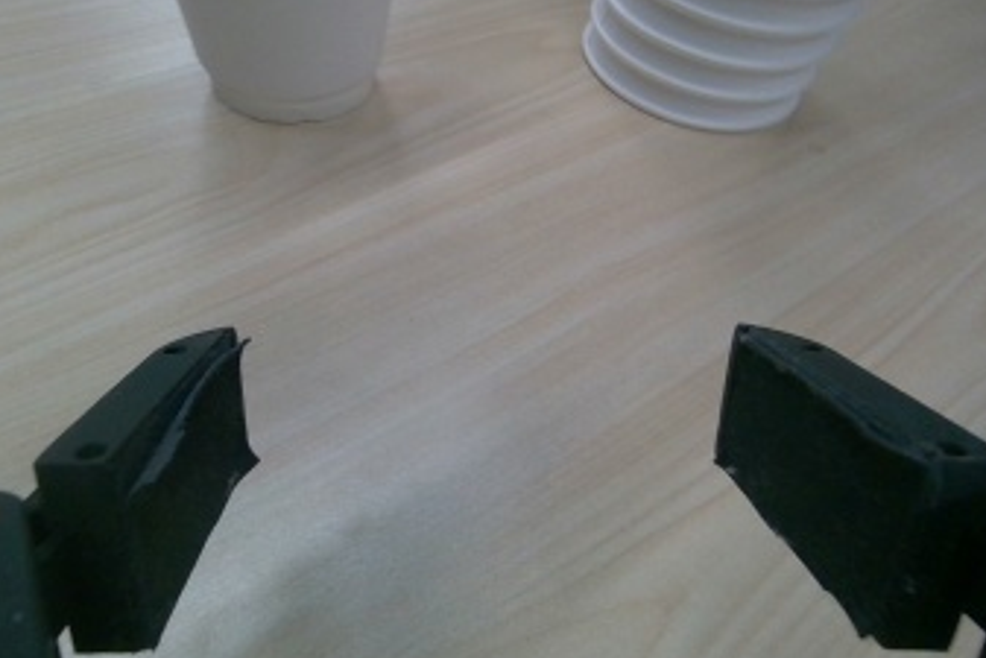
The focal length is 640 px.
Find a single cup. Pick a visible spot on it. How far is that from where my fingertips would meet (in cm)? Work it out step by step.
Where the fingertips would meet: pixel (475, 364), depth ≈ 11.4 cm
Single cup: pixel (285, 39), depth ≈ 18.9 cm
Ahead = object depth - fingertip depth = 18.9 - 11.4 = 7.5 cm
Right of the fingertips ≈ -5.0 cm
Down from the fingertips ≈ -9.2 cm
Straight-line distance = √(ahead² + right² + down²) = √(7.5² + (-5.0)² + (-9.2)²) = 12.9 cm
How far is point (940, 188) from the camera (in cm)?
22.9
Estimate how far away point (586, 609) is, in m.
0.136
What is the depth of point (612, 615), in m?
0.135
